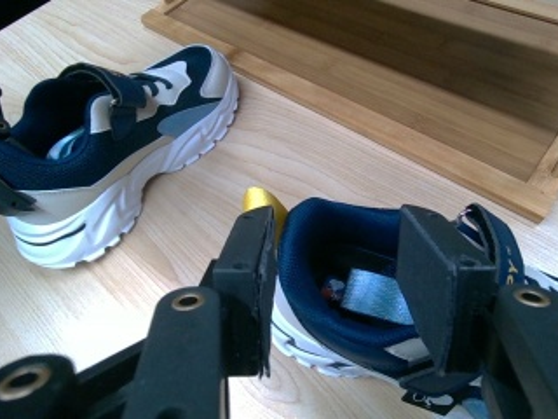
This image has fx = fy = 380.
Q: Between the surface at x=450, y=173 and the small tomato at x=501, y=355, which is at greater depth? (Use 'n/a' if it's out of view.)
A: n/a
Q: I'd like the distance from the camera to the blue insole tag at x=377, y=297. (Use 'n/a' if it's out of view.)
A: Somewhere near 0.181m.
